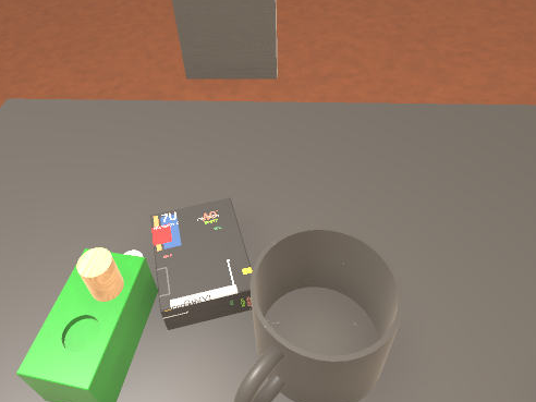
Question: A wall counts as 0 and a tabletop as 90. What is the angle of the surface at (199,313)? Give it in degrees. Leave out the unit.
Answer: 0

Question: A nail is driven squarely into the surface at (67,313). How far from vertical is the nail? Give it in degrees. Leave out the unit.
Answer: 0

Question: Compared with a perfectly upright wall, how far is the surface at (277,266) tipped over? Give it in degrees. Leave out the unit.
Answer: 0

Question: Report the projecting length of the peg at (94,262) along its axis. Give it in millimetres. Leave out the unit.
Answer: 30

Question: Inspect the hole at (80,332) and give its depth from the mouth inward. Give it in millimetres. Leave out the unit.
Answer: 5

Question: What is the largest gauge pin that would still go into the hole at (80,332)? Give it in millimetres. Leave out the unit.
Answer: 25

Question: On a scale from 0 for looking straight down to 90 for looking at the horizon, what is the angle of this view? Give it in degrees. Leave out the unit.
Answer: 41

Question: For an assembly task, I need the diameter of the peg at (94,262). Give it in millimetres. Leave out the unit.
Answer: 23

